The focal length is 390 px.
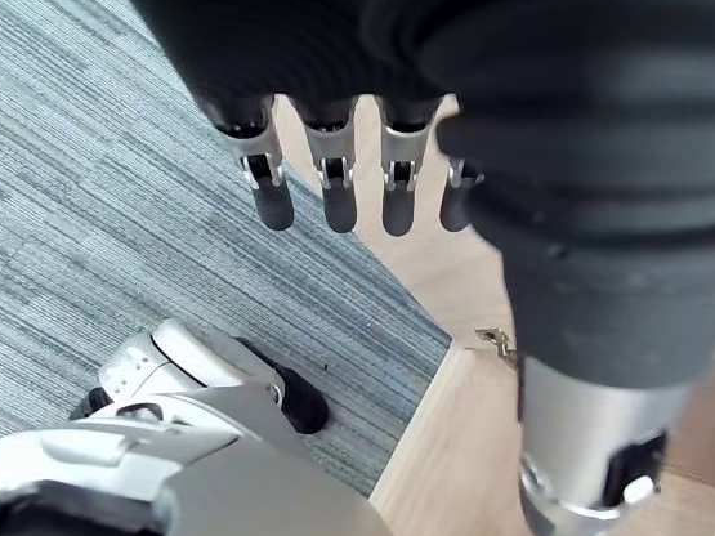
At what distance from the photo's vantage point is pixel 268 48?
0.068 meters

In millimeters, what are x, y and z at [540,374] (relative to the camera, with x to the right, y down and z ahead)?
(31, 18, 64)

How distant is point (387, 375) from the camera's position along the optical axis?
0.637 metres

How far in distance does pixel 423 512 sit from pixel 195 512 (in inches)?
21.11

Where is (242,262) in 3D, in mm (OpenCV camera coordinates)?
(-172, -8, 608)

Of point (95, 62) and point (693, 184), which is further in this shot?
point (95, 62)

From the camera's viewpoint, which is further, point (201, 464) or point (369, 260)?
point (369, 260)

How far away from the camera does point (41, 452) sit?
0.134m

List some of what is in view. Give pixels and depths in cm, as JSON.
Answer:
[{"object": "carpet", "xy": [76, 193], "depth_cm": 56.7}, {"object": "black ribbed cover", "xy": [566, 169], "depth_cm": 4.6}]

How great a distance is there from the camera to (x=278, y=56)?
0.069m

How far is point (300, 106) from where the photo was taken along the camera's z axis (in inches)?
4.98

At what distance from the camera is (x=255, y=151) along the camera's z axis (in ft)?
0.465

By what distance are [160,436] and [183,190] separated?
1.686 ft

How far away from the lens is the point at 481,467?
57.7 cm

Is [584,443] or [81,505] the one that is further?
[81,505]

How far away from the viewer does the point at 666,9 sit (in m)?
0.036

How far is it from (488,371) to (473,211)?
1.972 feet

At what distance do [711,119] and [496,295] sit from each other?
0.420 m
